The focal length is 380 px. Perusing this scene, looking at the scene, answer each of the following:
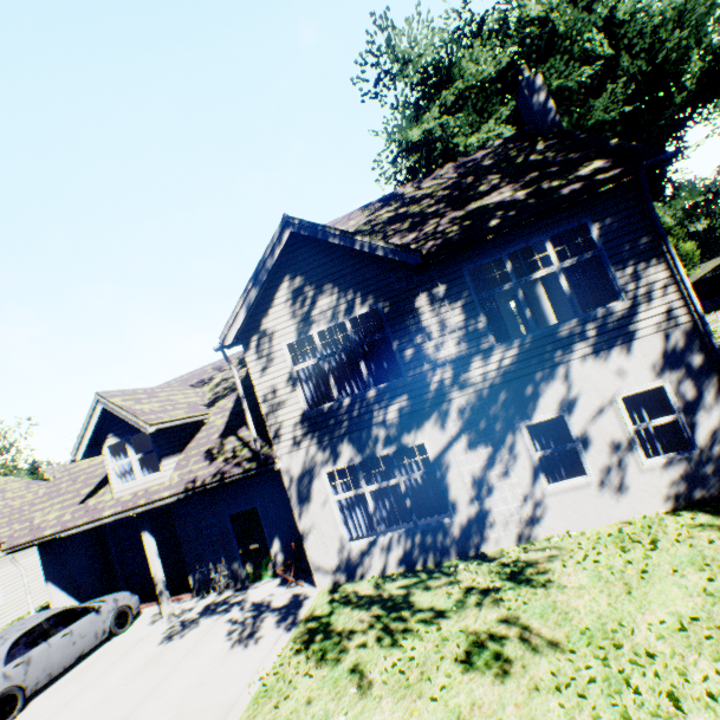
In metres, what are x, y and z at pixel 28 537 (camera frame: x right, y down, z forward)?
(-10.70, 5.70, 12.32)

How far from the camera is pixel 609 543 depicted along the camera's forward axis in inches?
295

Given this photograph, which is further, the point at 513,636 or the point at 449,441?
the point at 449,441

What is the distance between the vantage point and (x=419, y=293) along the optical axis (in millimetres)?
9238

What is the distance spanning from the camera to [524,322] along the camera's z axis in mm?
17609

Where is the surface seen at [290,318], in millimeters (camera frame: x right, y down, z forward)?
(-1878, -1134, 10140)

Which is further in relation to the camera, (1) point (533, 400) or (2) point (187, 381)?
(2) point (187, 381)

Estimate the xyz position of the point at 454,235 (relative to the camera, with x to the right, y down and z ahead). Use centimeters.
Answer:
(226, -299, 901)

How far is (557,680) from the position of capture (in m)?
4.97

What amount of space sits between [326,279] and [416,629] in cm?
779

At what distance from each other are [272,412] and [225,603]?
5.81 metres

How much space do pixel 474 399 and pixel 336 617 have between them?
5.66m

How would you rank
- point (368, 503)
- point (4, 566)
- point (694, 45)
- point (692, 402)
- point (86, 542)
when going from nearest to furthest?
point (692, 402)
point (368, 503)
point (86, 542)
point (4, 566)
point (694, 45)

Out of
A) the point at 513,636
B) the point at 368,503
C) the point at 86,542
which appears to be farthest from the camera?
the point at 86,542

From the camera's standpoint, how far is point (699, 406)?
25.4 ft

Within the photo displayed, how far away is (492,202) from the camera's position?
955cm

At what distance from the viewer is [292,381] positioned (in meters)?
10.1

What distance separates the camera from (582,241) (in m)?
8.65

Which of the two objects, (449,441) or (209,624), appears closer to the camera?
(449,441)

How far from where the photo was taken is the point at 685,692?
14.1 feet

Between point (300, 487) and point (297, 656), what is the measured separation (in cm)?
355

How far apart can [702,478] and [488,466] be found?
162 inches

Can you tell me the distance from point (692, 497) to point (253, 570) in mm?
11455
